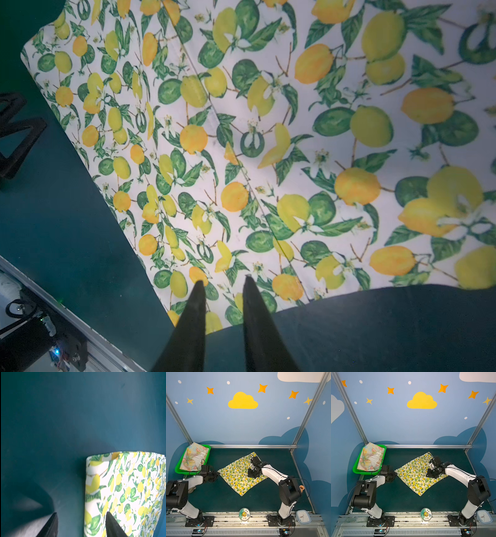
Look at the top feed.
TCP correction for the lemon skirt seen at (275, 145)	Right 44 mm, then up 34 mm
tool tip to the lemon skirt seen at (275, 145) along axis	88 mm
